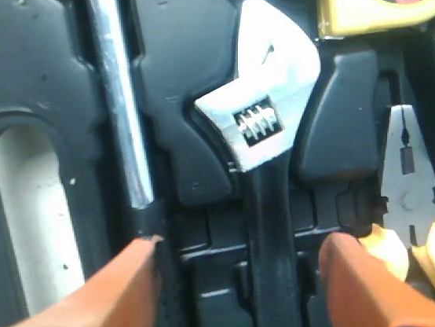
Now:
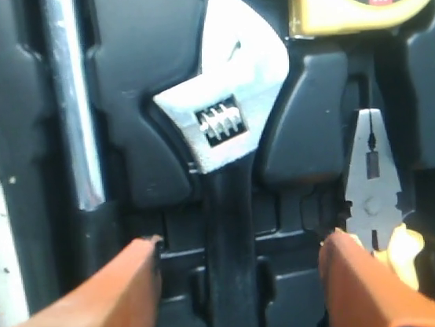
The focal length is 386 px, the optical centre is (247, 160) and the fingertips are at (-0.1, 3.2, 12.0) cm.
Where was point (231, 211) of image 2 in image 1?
[269, 208]
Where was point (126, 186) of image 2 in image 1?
[172, 185]
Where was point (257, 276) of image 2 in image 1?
[298, 271]
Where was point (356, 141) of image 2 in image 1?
[390, 137]
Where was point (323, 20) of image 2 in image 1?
[352, 20]
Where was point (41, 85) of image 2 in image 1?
[94, 93]
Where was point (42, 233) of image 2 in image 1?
[99, 230]
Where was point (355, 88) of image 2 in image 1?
[386, 85]
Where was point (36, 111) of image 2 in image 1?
[91, 117]
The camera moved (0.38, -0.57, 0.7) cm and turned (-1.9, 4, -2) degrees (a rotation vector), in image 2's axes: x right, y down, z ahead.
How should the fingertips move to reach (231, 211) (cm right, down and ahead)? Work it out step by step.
Same point in image 1: (269, 208)
Lens distortion: small
With the camera's turn undone = (269, 208) rotated by (1.9, -4, 2) degrees = (241, 195)
Disparity in y = 195 - 211 = -16 px
Pixels from centre = 195 - 160 = 35 px
Depth = (focal length * move down - pixels from centre * move ahead) / disparity = (386 * (-0.57) - 35 * 0.7) / (-16) = (-220.02 - 24.5) / (-16) = -244.52 / (-16) = 15.3 cm
Right of the camera = (x - centre x) * depth / focal length = (231 - 247) * 15.3 / 386 = -0.6 cm
Down from the camera = (y - centre y) * depth / focal length = (211 - 160) * 15.3 / 386 = 2.0 cm
Offset = (right, down, depth) - fingertips = (-0.6, 2.0, 15.3) - (-0.1, 3.2, 12.0) = (-0.5, -1.2, 3.3) cm
Between the fingers? no
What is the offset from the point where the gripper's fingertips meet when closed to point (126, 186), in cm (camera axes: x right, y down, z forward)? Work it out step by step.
Same point in image 1: (172, 185)
Lens distortion: small
With the camera's turn undone = (172, 185) rotated by (1.9, -4, 2) degrees = (143, 169)
Disparity in x = 143 - 126 = 17 px
Pixels from centre = 143 - 247 = -104 px
Depth = (focal length * move right - pixels from centre * move ahead) / disparity = (386 * 0.38 - (-104) * 0.7) / 17 = (146.68 - (-72.8)) / 17 = 219.48 / 17 = 12.9 cm
Right of the camera = (x - centre x) * depth / focal length = (126 - 247) * 12.9 / 386 = -4.0 cm
Down from the camera = (y - centre y) * depth / focal length = (186 - 160) * 12.9 / 386 = 0.9 cm
Offset = (right, down, depth) - fingertips = (-4.0, 0.9, 12.9) - (-0.1, 3.2, 12.0) = (-3.9, -2.3, 0.9) cm
Between the fingers? no
